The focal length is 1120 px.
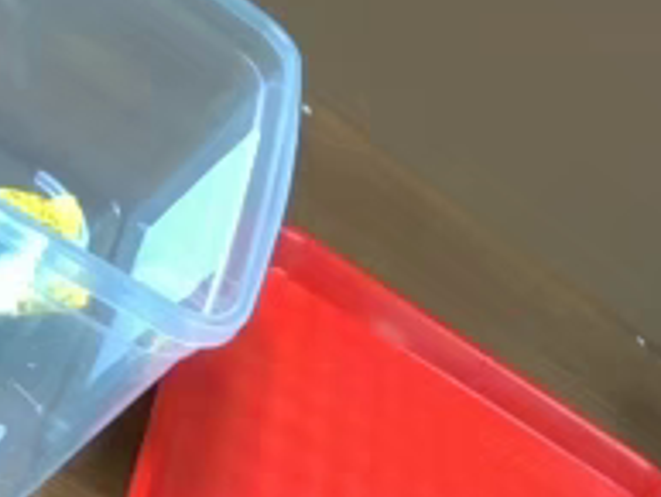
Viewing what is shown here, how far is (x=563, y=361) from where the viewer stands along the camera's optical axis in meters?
0.612

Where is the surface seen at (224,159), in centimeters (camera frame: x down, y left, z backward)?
(-3.1, 3.5, -38.5)

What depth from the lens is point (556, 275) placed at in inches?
27.12

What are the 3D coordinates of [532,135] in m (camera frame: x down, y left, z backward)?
(-0.066, -0.119, -0.643)

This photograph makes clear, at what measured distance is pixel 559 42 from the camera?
2.001ft

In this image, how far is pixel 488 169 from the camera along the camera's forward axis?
65.8 centimetres

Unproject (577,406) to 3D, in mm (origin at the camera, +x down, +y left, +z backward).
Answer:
(82, -131, -589)

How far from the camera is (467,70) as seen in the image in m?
0.624

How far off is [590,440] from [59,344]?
0.333 metres

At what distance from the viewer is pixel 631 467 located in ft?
1.802

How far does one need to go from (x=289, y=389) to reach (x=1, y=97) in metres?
0.153

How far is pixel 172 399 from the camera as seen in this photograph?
386mm

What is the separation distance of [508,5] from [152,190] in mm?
262

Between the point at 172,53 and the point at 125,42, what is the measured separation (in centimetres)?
1.7

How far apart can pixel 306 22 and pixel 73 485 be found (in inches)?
13.31

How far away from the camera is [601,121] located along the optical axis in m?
0.635

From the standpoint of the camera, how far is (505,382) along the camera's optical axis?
0.526m
